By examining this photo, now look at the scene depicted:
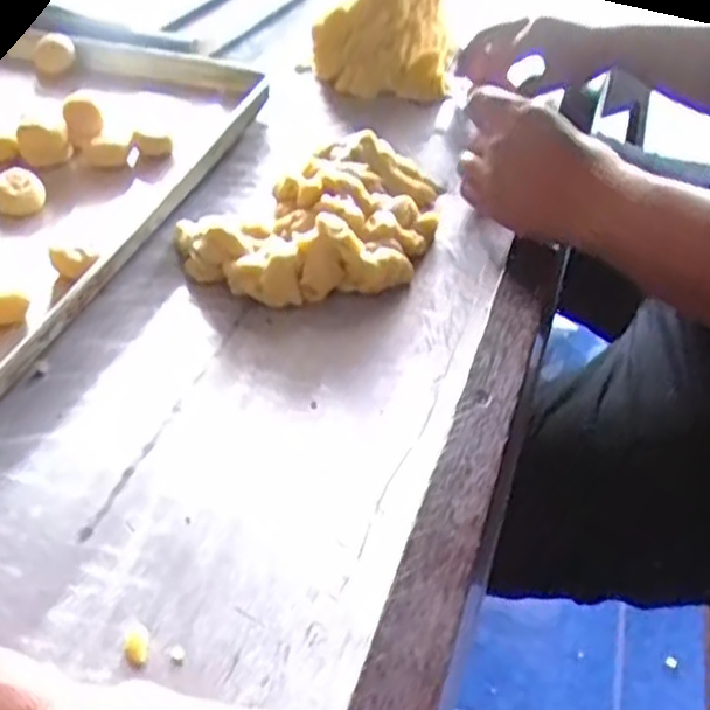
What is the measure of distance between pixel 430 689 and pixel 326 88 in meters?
0.614

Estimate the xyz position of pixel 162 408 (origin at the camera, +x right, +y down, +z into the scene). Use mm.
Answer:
(-111, 31, 477)

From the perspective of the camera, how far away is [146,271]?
1.911 ft

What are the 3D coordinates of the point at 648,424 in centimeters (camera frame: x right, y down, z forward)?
(23.8, 5.6, 68.3)

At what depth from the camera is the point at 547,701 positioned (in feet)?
3.473

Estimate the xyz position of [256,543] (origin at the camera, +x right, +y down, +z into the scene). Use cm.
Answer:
(-4.9, 9.4, 41.0)

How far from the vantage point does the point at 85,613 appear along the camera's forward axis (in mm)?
375

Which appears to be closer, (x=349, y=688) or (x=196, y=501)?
(x=349, y=688)

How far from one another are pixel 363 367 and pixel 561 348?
1132 millimetres

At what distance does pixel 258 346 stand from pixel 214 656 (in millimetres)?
208

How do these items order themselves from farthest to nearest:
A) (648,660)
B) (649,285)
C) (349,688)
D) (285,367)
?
(648,660), (649,285), (285,367), (349,688)

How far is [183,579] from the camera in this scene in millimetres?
391

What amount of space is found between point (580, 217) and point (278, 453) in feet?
1.010

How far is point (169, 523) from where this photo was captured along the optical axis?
1.359 ft

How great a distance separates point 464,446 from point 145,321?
226mm

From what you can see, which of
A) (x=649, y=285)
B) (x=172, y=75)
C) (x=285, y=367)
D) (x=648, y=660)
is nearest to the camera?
(x=285, y=367)

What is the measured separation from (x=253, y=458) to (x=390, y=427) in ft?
0.261

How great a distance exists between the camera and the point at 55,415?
1.540ft

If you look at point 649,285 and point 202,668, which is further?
point 649,285

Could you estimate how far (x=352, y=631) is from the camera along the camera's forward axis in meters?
0.374

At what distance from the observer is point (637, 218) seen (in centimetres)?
57.3

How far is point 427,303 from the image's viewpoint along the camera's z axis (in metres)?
0.555

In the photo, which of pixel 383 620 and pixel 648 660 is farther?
pixel 648 660
